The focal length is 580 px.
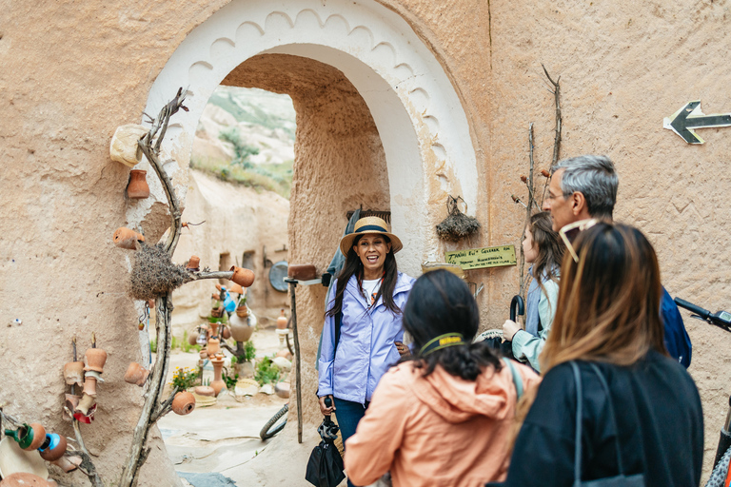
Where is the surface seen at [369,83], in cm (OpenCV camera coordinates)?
(3, -100, 362)

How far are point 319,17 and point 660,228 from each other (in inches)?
83.6

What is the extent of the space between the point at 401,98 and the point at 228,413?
468 centimetres

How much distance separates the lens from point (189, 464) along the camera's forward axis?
4.59 metres

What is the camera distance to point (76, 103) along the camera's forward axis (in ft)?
8.23

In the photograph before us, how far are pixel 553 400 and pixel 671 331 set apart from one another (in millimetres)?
973

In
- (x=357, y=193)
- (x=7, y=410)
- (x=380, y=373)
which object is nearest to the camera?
(x=7, y=410)

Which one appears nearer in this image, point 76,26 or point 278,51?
point 76,26

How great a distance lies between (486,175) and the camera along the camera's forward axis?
3713 mm

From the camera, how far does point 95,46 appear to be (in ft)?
8.37

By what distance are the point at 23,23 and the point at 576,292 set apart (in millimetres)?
2446

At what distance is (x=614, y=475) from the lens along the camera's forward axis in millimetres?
1195

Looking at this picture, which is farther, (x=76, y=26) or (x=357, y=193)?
(x=357, y=193)

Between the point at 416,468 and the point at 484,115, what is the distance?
2746mm

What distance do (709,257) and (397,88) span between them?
6.32 ft

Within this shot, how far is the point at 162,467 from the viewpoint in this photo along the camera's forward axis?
2.85 m

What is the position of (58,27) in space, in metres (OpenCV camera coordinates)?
(-1.31, -0.92, 2.49)

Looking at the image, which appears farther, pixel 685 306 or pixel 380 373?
pixel 380 373

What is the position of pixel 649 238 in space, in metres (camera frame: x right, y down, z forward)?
(1.40, -0.03, 2.87)

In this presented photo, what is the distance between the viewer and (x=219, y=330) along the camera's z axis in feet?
27.7

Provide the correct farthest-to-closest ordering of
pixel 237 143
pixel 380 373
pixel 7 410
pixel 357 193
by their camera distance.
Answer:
pixel 237 143
pixel 357 193
pixel 380 373
pixel 7 410

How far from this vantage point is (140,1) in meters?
2.64

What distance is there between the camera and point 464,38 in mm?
3605
